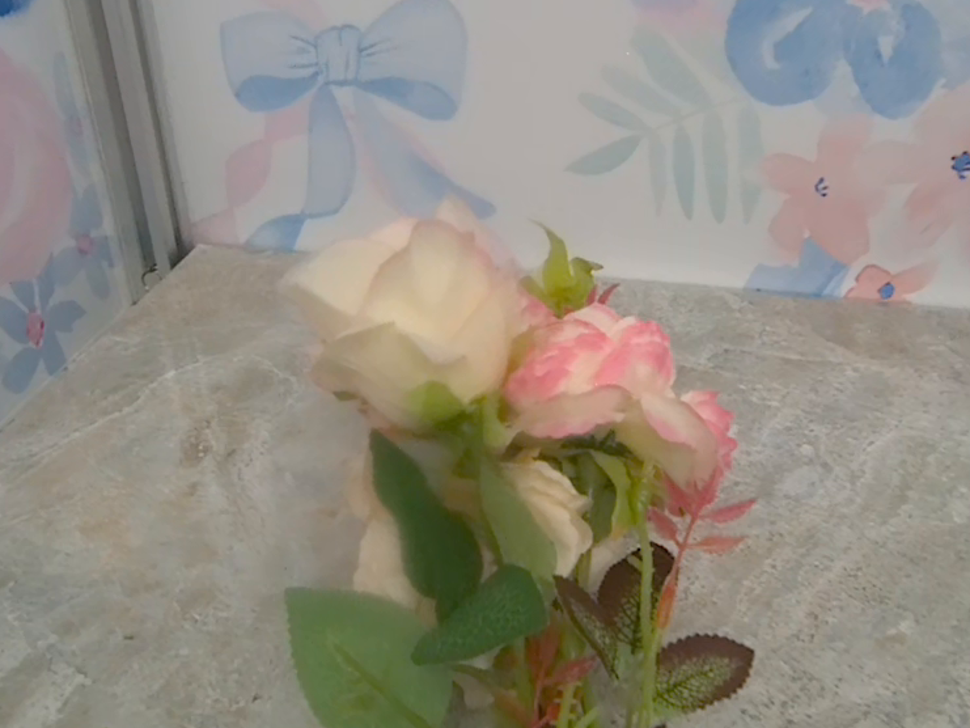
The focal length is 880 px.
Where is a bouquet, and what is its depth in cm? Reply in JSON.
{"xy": [537, 483], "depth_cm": 24.6}
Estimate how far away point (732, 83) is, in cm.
44.4
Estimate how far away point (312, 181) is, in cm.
50.9
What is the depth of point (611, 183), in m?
0.477
